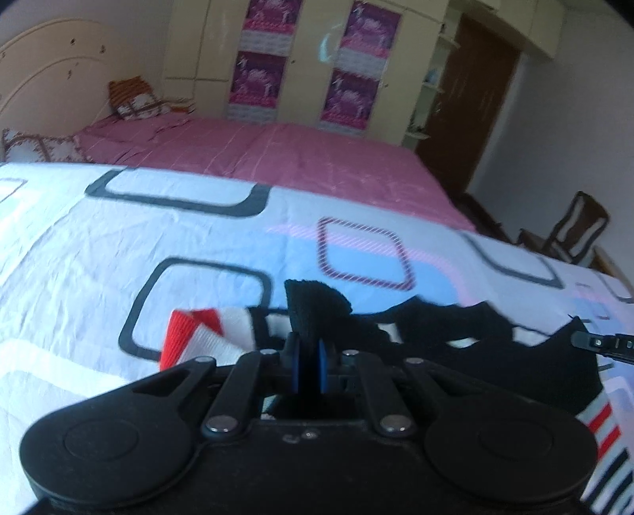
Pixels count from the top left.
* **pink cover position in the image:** (297, 159)
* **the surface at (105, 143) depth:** 0.96 m
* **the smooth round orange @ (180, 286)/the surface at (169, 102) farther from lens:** Not in the image
